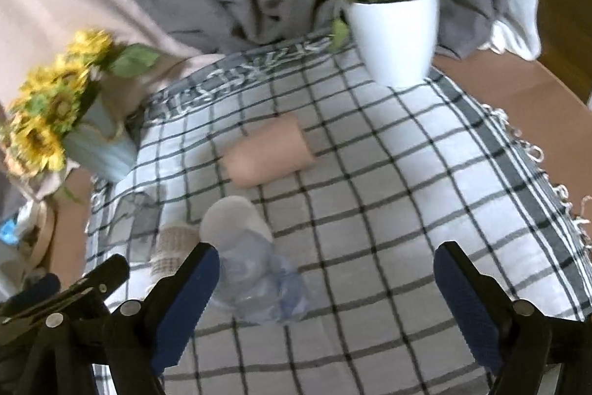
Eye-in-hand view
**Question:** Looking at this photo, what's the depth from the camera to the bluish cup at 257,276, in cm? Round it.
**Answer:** Close to 20 cm.

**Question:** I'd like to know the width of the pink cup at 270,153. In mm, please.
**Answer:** Probably around 70 mm.

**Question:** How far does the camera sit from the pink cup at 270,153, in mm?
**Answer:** Roughly 371 mm from the viewpoint.

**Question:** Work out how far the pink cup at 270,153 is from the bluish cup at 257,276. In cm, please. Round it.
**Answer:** Around 19 cm.

